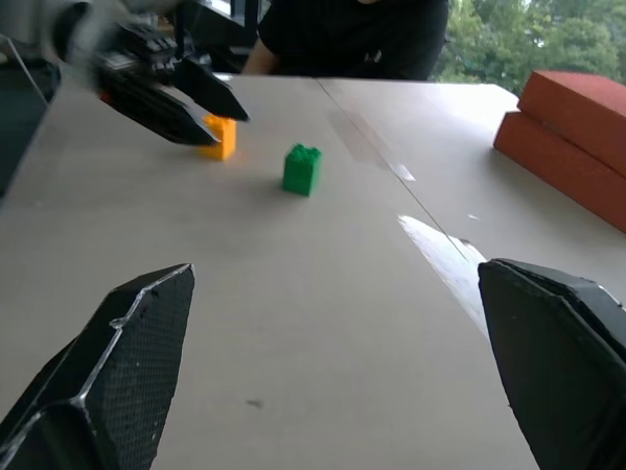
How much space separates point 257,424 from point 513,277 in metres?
0.176

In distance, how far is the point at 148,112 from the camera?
0.300 m

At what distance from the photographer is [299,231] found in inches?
14.11

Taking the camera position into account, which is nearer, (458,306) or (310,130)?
(458,306)

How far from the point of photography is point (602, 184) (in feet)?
1.458

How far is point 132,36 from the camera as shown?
30.0 centimetres

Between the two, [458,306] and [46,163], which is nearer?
[458,306]

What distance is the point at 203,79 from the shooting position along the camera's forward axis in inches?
14.45

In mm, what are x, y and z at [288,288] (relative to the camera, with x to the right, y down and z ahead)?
(-18, 39, 301)

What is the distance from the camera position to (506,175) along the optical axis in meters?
0.493

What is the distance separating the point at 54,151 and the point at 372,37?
26.90 inches

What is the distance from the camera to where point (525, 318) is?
8.0 centimetres

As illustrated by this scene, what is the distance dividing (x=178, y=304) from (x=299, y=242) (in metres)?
0.256

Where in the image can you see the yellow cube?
(219, 136)

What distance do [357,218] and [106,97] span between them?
9.08 inches

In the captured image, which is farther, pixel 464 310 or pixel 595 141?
pixel 595 141

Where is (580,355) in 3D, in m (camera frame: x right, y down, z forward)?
(0.042, 0.019, 0.065)

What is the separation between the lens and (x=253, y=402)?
229mm
